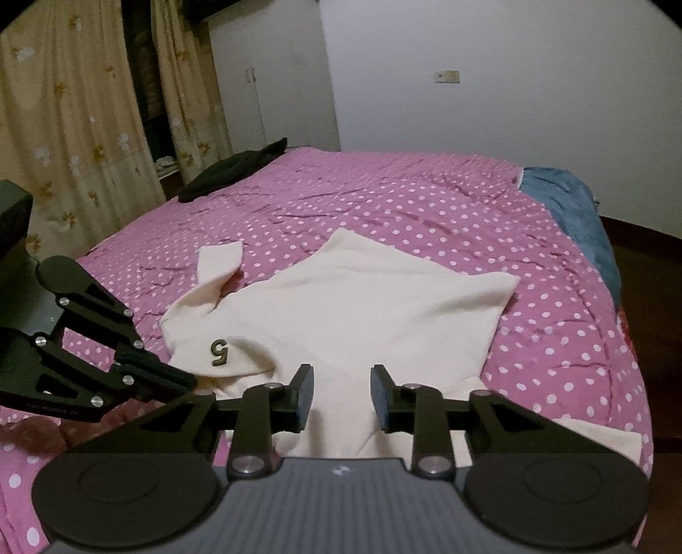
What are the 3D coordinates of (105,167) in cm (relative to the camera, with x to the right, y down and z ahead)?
(-150.0, -80.0, 148.5)

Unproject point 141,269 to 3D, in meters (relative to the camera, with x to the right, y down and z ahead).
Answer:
(-0.407, -0.048, 0.553)

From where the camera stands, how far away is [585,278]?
14.63 inches

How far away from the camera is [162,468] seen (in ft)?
0.161

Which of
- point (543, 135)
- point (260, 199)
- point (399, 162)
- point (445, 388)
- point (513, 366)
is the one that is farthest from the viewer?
point (543, 135)

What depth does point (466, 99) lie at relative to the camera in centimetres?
169.6

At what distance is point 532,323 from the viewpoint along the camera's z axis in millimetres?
311

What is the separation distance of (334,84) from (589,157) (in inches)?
75.58

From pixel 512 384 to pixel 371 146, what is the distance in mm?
2315

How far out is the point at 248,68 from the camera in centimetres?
177.3

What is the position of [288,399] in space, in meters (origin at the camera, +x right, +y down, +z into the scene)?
(-0.017, 0.033, 0.094)

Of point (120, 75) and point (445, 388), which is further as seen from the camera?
point (120, 75)

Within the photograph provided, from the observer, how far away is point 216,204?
2.668ft

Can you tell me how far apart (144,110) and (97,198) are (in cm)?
118.6

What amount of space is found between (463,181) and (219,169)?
1.065 m

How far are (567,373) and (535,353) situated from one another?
0.139ft

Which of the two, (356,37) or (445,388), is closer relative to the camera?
(445,388)

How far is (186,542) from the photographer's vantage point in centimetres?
3.2

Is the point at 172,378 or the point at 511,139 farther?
the point at 511,139

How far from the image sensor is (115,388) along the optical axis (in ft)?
0.471

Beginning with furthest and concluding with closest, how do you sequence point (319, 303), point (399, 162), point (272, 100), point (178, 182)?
point (178, 182) → point (272, 100) → point (399, 162) → point (319, 303)

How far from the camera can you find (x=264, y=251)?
1.650ft

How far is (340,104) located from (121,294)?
7.278 feet
